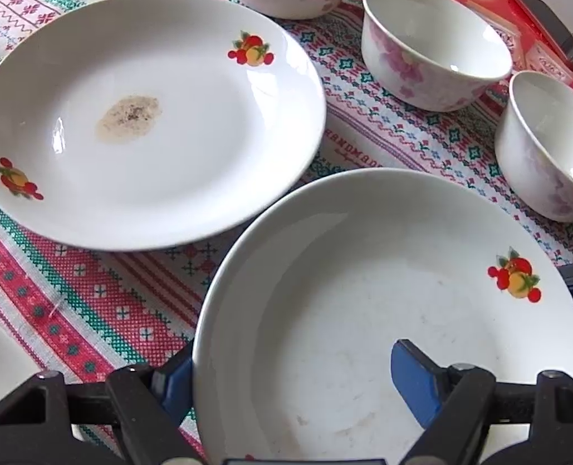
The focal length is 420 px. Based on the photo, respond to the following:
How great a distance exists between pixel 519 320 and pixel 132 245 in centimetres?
17.5

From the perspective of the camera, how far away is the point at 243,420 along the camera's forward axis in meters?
0.14

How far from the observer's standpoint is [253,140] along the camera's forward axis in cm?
21.4

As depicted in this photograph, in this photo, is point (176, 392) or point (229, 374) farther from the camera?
point (229, 374)

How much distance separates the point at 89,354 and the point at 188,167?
102mm

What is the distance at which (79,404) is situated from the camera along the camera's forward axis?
8.8 cm

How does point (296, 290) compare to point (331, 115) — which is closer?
point (296, 290)

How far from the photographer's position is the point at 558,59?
41.3 cm

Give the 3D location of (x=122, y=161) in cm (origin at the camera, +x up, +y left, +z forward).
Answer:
(3.7, 8.4, 19.9)

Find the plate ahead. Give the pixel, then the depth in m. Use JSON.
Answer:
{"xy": [147, 119], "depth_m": 0.215}

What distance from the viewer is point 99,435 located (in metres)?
0.14

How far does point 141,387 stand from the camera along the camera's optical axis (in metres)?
0.09

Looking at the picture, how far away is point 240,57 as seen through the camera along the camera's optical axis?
0.771ft

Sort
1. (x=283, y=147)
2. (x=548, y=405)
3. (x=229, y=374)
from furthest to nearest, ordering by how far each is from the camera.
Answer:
(x=283, y=147), (x=229, y=374), (x=548, y=405)

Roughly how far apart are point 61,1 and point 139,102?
150mm

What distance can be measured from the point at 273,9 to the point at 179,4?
6.9cm

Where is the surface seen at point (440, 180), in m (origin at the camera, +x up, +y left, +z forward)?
(0.024, -0.069, 0.176)

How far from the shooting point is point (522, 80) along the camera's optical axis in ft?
0.75
